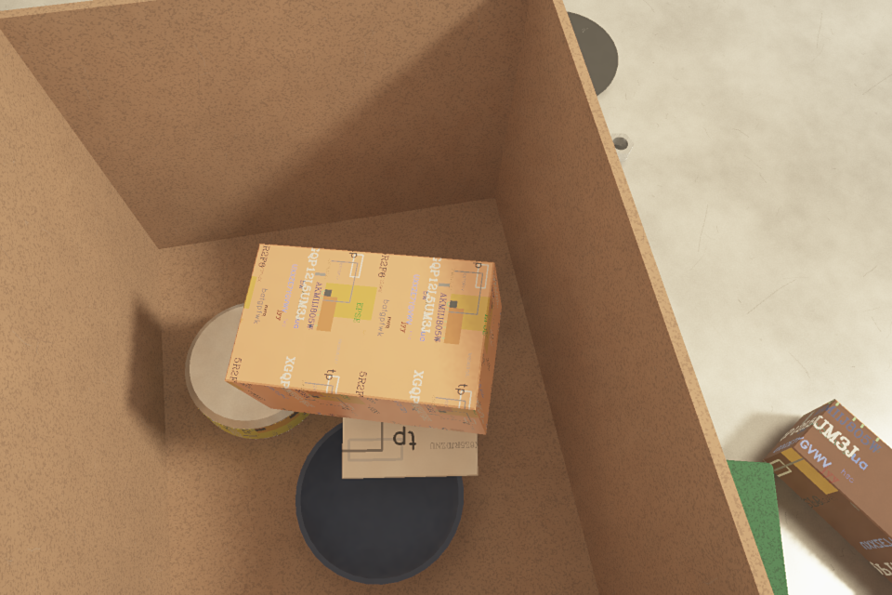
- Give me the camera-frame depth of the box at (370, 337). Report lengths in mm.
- 337 millimetres
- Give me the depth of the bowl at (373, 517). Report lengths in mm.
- 437 millimetres
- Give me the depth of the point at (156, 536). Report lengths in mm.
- 410 millimetres
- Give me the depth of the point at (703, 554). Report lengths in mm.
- 264 millimetres
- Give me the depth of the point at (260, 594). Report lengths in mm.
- 420 millimetres
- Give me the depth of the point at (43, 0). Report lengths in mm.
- 610 millimetres
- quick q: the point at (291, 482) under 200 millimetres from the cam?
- Nope
